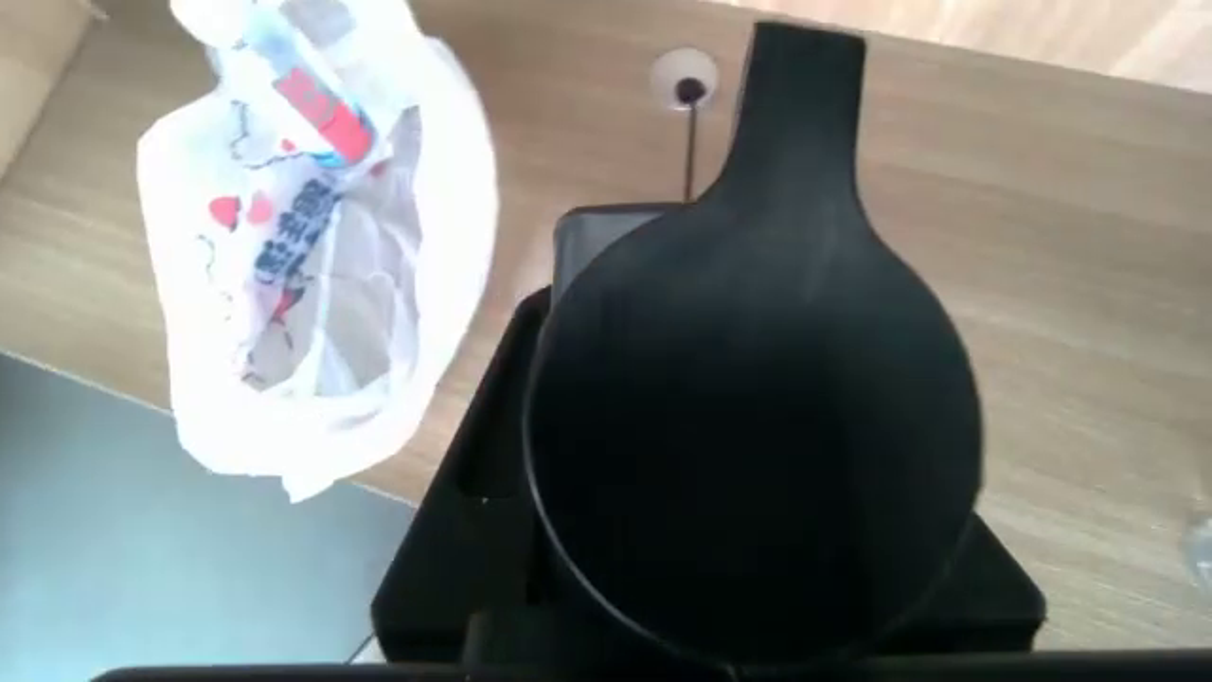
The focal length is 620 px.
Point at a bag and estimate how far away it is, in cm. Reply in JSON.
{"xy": [313, 266], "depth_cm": 51.5}
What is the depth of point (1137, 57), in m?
0.457
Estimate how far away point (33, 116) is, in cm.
58.0
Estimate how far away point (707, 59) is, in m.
0.505
